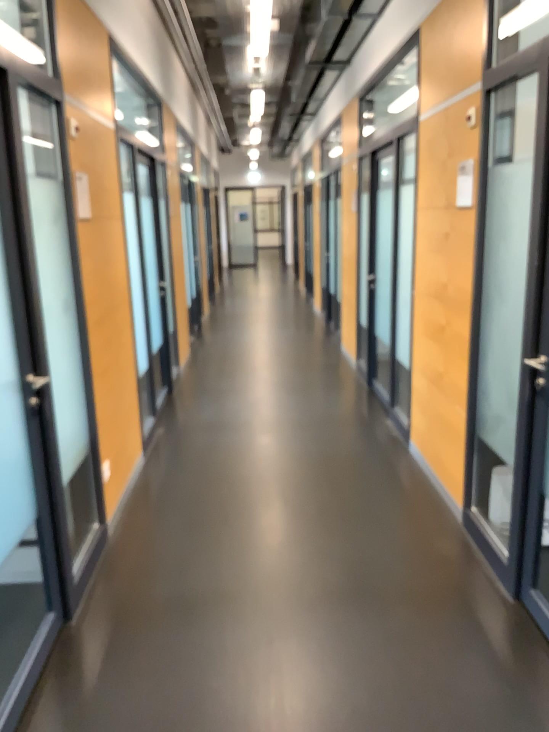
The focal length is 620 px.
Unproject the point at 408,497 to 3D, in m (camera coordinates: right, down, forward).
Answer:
(0.76, 0.78, 3.48)

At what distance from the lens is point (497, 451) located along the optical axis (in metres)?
2.72

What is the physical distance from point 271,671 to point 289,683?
0.08 metres

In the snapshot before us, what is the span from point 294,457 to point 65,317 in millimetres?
1938

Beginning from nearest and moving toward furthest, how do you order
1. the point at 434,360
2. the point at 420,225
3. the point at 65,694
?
the point at 65,694 < the point at 434,360 < the point at 420,225

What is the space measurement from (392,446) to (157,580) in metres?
2.03

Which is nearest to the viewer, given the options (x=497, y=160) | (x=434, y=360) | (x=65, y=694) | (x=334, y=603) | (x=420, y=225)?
(x=65, y=694)

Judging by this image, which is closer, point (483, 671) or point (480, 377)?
point (483, 671)

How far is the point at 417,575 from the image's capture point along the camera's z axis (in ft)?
9.00

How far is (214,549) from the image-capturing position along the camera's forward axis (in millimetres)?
2996

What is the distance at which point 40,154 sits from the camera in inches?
95.8

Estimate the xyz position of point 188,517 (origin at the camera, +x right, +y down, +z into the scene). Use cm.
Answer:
(-45, 85, 331)

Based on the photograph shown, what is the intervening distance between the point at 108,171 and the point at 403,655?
281 cm

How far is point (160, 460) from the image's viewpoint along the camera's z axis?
410 centimetres

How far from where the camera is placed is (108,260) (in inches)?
133

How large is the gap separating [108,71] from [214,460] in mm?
2427

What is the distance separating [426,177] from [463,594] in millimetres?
2286

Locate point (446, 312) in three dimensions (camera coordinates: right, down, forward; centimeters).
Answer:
(91, -24, 325)

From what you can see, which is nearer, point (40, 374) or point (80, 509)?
point (40, 374)

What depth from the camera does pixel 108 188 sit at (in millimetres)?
3447

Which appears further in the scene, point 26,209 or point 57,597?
point 57,597

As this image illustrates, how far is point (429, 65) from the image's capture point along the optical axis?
349 centimetres

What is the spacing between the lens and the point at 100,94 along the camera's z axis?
131 inches
